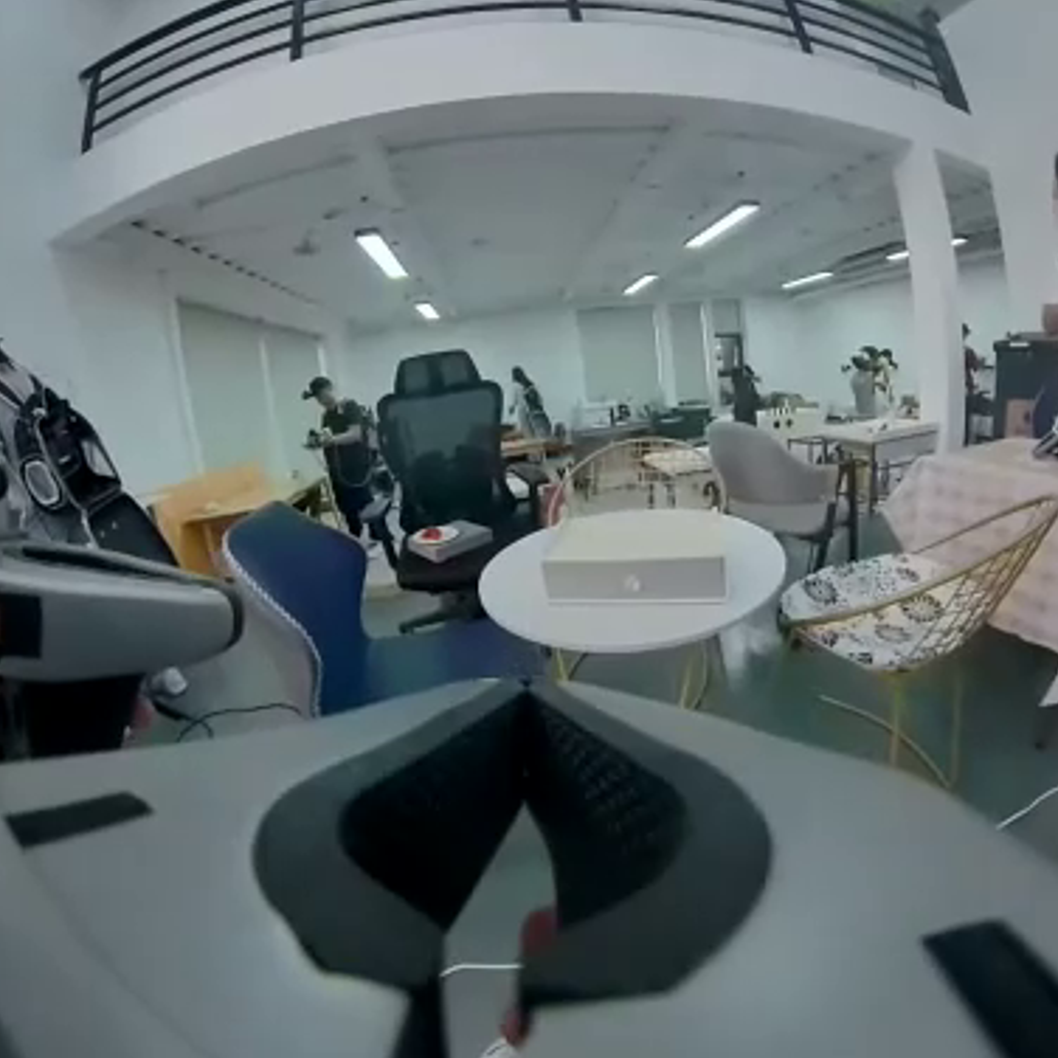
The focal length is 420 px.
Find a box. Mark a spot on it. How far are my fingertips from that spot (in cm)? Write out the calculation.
Where the fingertips would meet: at (509, 676), depth ≈ 10.7 cm
Box: at (662, 555), depth ≈ 51.4 cm
Forward = object depth - fingertip depth = 51.4 - 10.7 = 40.7 cm
Right of the fingertips ≈ 16.6 cm
Down from the fingertips ≈ 4.6 cm
Total distance = √(forward² + right² + down²) = √(40.7² + 16.6² + 4.6²) = 44.2 cm
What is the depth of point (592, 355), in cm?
537.2
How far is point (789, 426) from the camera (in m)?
5.003
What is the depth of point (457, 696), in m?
0.096
